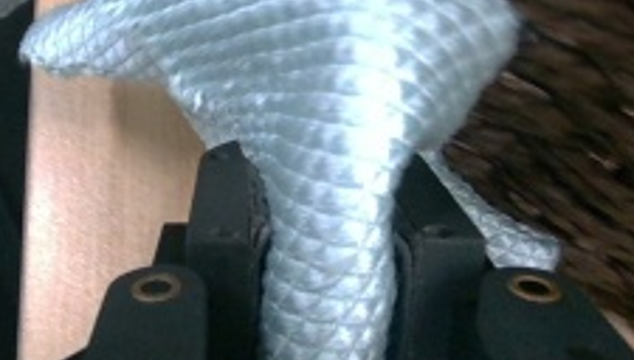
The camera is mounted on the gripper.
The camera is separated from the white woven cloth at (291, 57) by 3 inches.
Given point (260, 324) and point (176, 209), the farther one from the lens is point (176, 209).
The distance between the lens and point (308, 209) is 3 inches.
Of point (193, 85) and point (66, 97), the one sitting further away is point (66, 97).
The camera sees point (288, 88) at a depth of 3 inches.
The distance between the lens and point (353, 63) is 3 inches.
